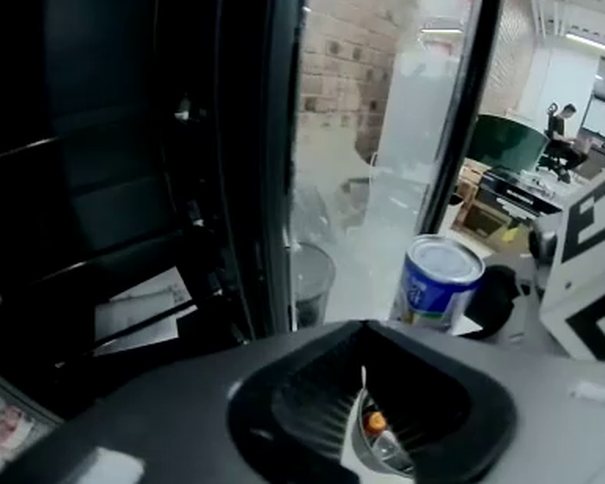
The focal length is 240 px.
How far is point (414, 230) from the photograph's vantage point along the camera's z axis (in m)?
0.454

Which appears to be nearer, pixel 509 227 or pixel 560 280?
pixel 560 280

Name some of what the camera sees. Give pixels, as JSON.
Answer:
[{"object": "can", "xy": [439, 278]}]

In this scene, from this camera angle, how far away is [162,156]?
1.431 feet

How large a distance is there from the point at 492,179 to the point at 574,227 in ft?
4.156

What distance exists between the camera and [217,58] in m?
0.160

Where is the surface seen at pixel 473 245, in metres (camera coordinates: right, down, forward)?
(0.923, 0.045, 1.084)

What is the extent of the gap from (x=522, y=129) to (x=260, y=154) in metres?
2.006

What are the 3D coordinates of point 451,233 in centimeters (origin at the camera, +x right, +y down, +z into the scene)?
(84.2, -3.2, 117.7)

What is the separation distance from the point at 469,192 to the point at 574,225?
129.6cm

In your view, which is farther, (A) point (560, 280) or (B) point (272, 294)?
(B) point (272, 294)

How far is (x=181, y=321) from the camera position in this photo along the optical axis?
0.505m

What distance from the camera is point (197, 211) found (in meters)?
0.326

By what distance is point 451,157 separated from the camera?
349mm

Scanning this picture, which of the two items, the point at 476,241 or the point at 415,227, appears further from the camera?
the point at 476,241

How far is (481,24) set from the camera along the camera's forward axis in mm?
205

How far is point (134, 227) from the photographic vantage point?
484 mm

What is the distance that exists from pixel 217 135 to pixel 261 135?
0.066 meters
